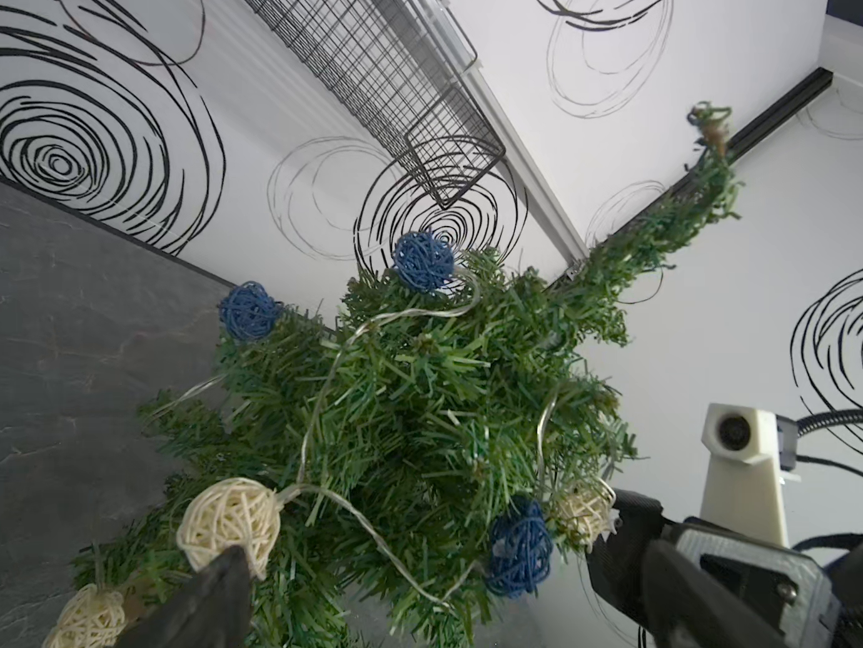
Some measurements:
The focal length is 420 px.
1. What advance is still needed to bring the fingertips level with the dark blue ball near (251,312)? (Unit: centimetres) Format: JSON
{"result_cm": 13.6}
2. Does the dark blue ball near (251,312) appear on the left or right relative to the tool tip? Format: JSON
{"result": "left"}
